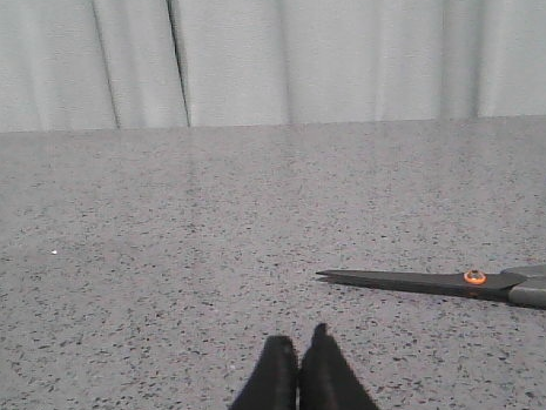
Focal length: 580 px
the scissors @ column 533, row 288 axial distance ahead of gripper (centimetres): 15.3
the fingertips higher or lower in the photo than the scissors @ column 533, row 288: lower
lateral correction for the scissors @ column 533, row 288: right
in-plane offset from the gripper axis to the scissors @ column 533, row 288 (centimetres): right 11.6 / down 6.2
